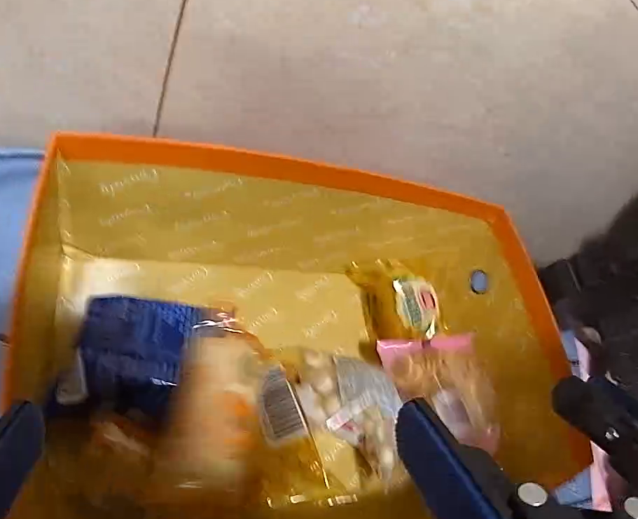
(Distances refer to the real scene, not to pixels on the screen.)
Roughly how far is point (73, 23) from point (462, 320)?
0.38 meters

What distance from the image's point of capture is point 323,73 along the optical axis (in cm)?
27.4

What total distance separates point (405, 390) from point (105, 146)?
0.23 metres

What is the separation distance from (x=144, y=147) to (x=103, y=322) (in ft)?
0.33

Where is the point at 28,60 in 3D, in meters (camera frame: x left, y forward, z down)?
(0.185, 0.218, -0.140)

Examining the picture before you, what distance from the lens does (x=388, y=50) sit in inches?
10.36

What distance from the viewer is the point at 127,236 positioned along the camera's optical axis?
26.7cm

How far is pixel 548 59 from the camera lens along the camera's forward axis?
0.885 feet

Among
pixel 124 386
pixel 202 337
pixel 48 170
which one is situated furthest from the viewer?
pixel 202 337

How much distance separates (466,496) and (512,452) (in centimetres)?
27.3

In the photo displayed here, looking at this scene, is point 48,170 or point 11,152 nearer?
point 48,170

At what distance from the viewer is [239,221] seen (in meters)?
0.28

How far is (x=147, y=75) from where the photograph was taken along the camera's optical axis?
0.828 ft

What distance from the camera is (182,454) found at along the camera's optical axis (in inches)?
7.42

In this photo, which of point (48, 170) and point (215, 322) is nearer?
point (48, 170)

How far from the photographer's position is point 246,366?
230mm

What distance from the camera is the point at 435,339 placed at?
1.007ft

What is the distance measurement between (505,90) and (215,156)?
0.23 m

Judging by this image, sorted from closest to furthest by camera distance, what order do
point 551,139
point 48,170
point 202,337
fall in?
point 48,170, point 202,337, point 551,139

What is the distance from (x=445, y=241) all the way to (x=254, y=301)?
0.17 meters

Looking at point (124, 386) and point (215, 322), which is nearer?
point (124, 386)

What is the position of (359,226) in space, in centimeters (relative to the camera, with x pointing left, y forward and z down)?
(-3.0, 31.8, -2.4)

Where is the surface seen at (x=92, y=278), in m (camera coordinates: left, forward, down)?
(0.156, 0.269, 0.012)
